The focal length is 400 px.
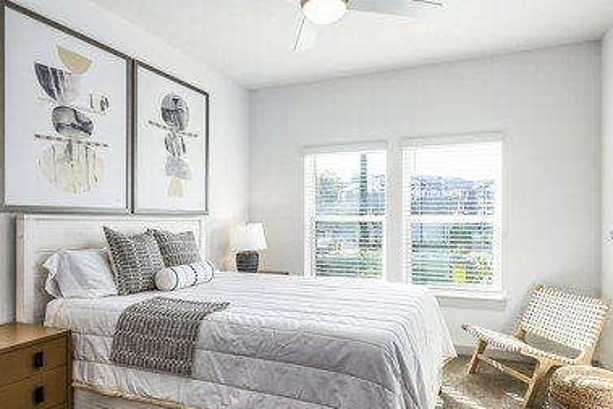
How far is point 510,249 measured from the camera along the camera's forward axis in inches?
142

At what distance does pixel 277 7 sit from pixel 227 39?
714mm

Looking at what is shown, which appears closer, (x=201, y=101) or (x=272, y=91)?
(x=201, y=101)

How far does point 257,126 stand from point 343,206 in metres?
1.40

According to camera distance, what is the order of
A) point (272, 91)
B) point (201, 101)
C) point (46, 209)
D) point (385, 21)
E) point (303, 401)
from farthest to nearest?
point (272, 91) → point (201, 101) → point (385, 21) → point (46, 209) → point (303, 401)

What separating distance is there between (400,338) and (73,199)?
2.34m

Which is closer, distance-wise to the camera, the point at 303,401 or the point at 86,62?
the point at 303,401

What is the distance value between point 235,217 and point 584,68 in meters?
3.57

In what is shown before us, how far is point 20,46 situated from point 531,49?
12.7 ft

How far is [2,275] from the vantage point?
2.34 meters

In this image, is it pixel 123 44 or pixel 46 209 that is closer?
pixel 46 209

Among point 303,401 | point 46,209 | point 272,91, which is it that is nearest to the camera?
point 303,401

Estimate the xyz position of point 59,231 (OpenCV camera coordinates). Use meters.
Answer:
(-1.58, 0.18, 2.58)

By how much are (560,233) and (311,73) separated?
281 cm

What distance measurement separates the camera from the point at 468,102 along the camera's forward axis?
3.82 m

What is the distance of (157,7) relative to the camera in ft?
9.93

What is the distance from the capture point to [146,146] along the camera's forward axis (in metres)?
3.37

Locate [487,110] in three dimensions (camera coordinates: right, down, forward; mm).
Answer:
(1667, -848, 3748)

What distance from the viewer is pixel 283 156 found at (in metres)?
4.64

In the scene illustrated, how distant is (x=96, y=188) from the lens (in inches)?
115

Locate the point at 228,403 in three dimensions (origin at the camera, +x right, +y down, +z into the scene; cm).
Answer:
(-34, 88, 172)

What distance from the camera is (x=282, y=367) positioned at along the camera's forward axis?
1654 mm

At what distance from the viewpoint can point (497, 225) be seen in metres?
3.72
